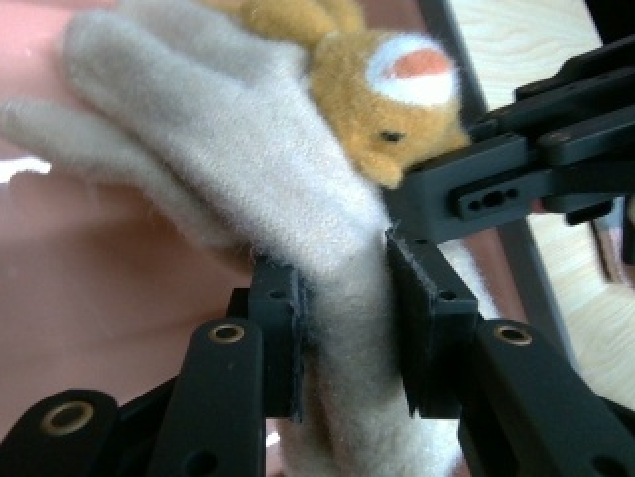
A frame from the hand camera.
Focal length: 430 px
By my estimate, the glove near (280, 189) is 9 centimeters from the camera.
The depth of the spot at pixel (507, 146) is 11 centimeters.
Seen from the camera, the spot at pixel (370, 364) lies at a depth of 9 centimeters.
